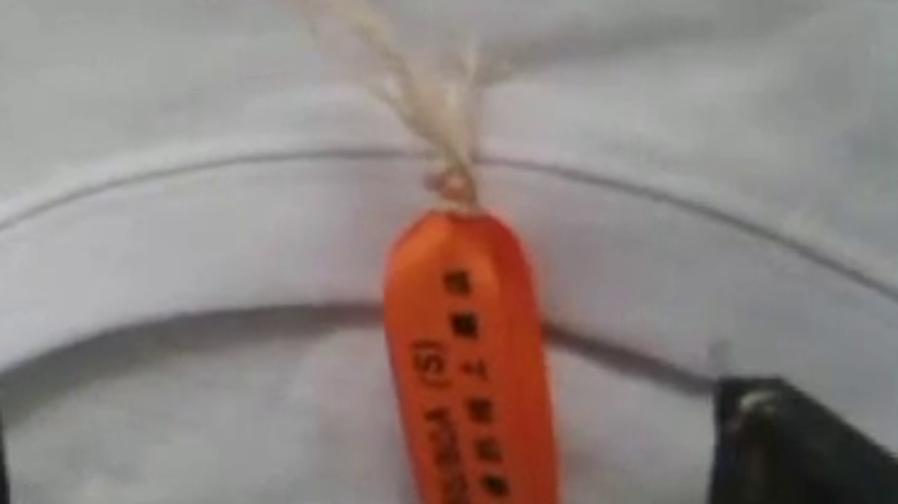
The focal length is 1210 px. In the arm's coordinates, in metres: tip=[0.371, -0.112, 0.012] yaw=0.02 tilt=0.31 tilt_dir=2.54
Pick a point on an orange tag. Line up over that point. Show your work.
Orange tag: pixel (468, 350)
Spot straight below the gripper: (393, 411)
Offset right in the picture ≈ 0.008 m
Offset up in the picture ≈ 0.008 m
Picture right, in the arm's axes = (cos(yaw), sin(yaw)) = (cos(0.02), sin(0.02)) = (1.000, 0.020)
Picture up, in the arm's axes = (-sin(yaw), cos(yaw)) = (-0.020, 1.000)
Move = offset right * picture right + offset up * picture up = 0.008 * (1.000, 0.020) + 0.008 * (-0.020, 1.000) = (0.008, 0.008) m
New position = tip + move = (0.371, -0.112) + (0.008, 0.008) = (0.379, -0.104) m
Distance to move = sqrt(0.008^2 + 0.008^2) = 0.011 m
Lined up before moving (within 0.02 m)? 0.011 < 0.02, so yes
